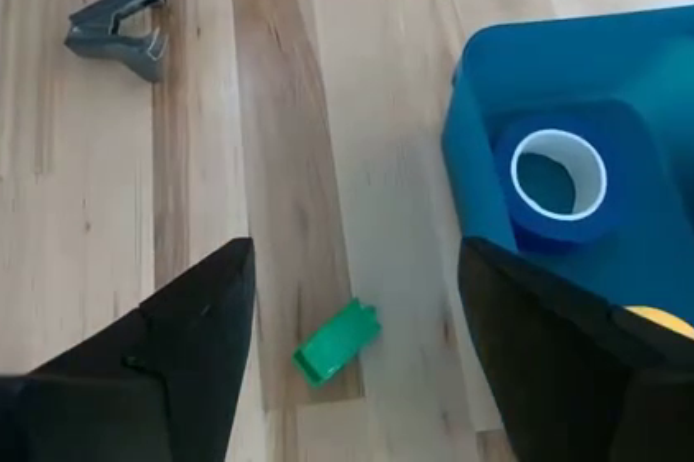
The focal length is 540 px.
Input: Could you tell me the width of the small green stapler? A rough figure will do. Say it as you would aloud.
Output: Nineteen millimetres
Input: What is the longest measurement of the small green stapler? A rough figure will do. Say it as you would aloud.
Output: Forty-one millimetres
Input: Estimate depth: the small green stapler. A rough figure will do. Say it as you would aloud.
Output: Two hundred twenty-one millimetres
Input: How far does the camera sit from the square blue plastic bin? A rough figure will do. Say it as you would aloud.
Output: Two hundred forty-seven millimetres
